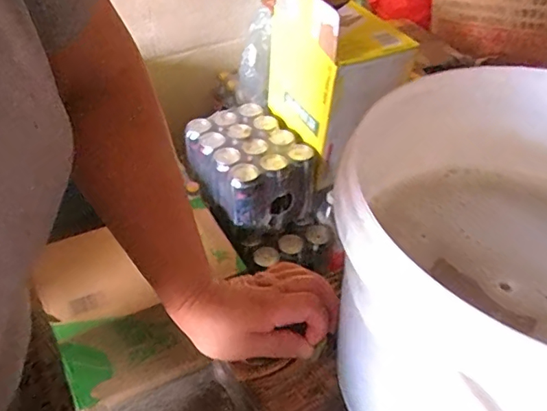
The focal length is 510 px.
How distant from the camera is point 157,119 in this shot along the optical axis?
37.6cm

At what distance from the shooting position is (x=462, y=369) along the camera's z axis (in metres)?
0.227

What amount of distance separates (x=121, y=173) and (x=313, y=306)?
6.99 inches

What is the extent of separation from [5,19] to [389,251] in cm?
21.6

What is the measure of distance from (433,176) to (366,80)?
61.0cm

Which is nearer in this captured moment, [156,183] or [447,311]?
[447,311]

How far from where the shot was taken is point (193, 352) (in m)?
1.063

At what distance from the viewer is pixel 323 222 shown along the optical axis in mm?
1163

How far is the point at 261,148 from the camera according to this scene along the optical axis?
1.086 metres

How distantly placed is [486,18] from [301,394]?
1.032 metres

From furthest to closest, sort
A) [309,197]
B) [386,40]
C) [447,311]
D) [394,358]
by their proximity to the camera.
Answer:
[309,197] → [386,40] → [394,358] → [447,311]

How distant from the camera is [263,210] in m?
1.051

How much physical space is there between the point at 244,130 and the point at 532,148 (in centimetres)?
82.0

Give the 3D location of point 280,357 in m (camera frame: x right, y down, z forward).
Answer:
(0.005, 0.117, 0.393)

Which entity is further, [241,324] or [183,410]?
[183,410]

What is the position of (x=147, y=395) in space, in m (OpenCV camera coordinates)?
(-0.270, 0.408, 1.078)

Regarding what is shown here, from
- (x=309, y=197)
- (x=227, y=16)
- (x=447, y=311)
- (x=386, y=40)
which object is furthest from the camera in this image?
(x=227, y=16)

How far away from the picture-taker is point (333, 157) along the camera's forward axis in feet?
3.469

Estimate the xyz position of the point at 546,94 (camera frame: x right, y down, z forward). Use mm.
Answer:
(180, -73, 348)

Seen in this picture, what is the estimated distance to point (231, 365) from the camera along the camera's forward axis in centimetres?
39.2

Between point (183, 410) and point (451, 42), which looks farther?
point (451, 42)

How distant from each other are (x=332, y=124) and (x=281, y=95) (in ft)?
0.640

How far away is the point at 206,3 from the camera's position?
56.92 inches
